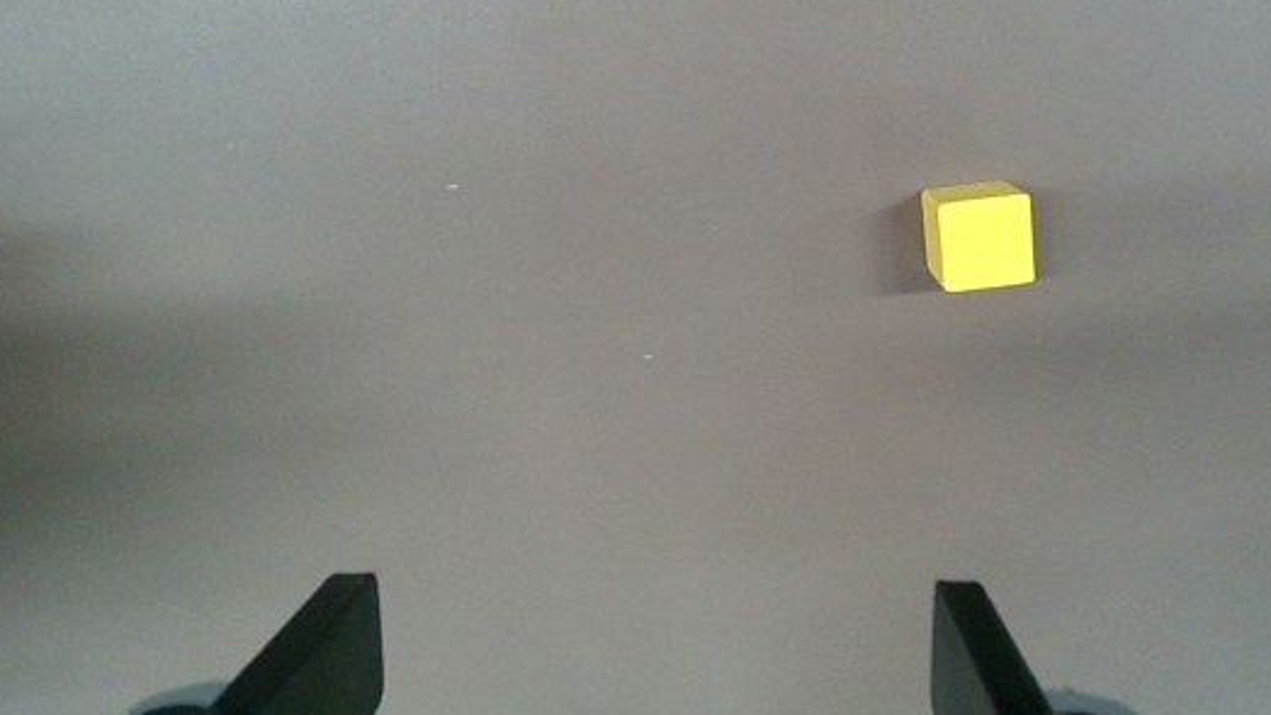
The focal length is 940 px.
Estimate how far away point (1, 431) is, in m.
0.586
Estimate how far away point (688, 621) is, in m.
0.613
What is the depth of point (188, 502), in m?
0.597
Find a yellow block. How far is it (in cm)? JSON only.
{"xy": [978, 227], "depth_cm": 49.7}
